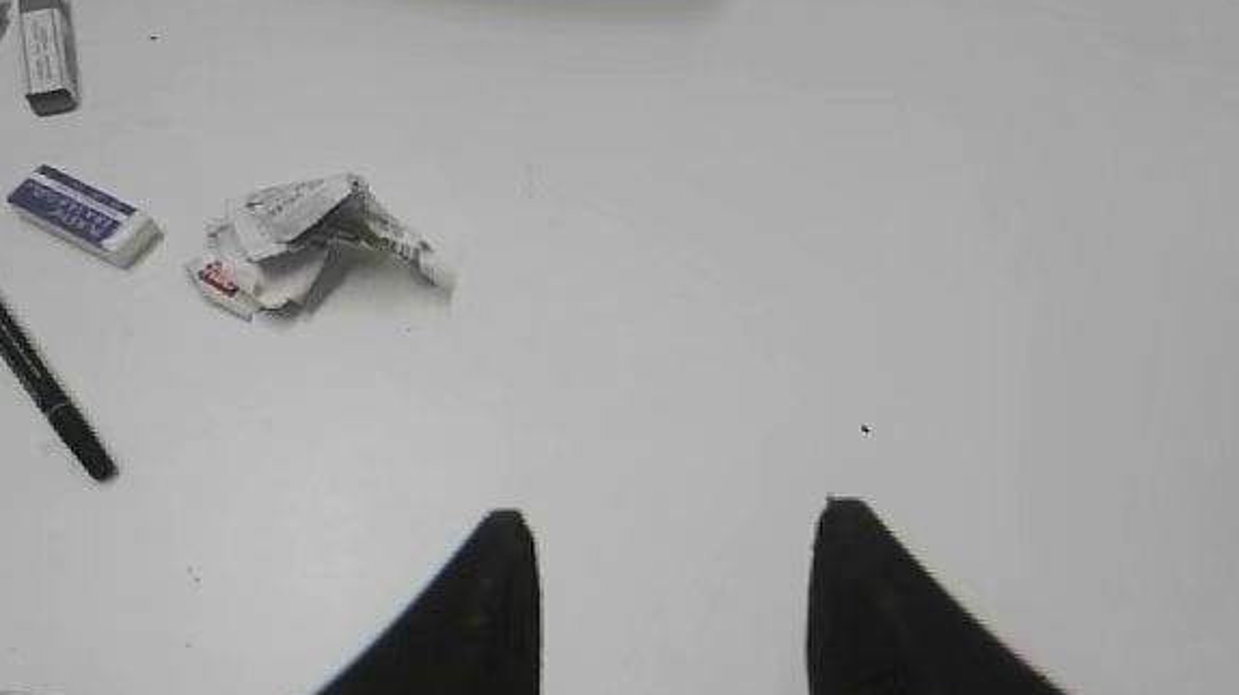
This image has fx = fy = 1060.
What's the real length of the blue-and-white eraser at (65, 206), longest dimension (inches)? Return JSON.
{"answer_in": 2.0}
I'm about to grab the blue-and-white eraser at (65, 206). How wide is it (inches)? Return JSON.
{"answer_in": 0.8}
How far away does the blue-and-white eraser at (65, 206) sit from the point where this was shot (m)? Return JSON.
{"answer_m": 0.374}
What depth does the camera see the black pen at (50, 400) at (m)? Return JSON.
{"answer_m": 0.340}
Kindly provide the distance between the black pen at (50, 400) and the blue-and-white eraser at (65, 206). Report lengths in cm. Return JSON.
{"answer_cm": 7.7}
